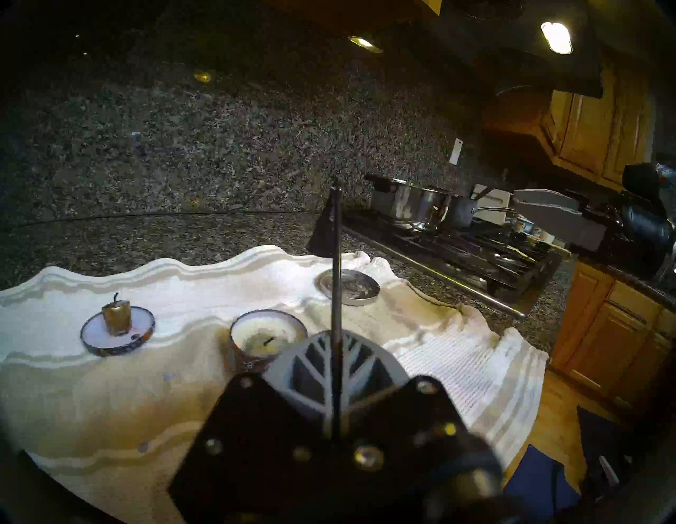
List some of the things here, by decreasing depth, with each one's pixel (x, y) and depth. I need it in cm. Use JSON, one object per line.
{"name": "stainless steel pot", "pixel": [409, 205], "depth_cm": 58.9}
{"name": "gas stove", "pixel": [499, 266], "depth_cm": 50.8}
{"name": "wooden cabinet", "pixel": [346, 18], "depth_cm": 46.1}
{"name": "round metal lid", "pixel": [359, 288], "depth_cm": 34.7}
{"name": "white jar candle", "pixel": [256, 337], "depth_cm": 19.7}
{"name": "small gold candle", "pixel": [116, 314], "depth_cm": 17.9}
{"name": "round metal lid", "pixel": [94, 335], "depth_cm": 17.0}

